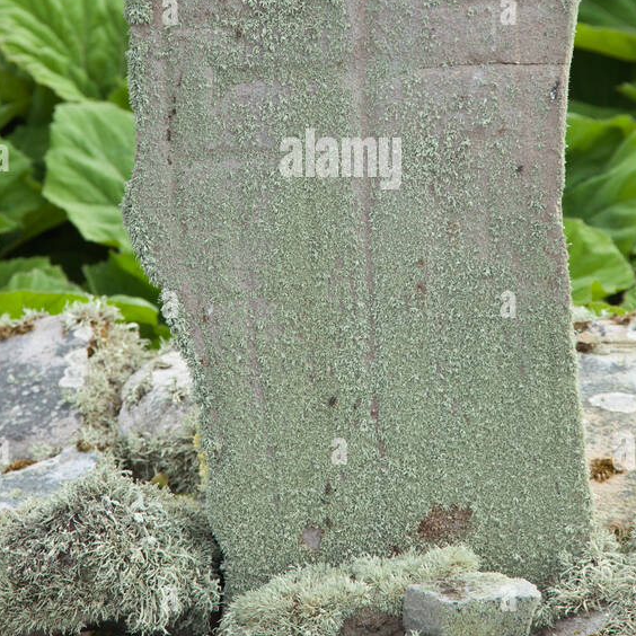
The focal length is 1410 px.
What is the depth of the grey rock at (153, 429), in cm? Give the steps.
Endpoints: (169, 345), (175, 492)
True span ≈ 30.9 cm
Span in the image = √((175 - 169)² + (492 - 345)²) = 147 px
Depth = focal length · true span / span in the image = 1410 · 30.9 / 147 = 296.4 cm
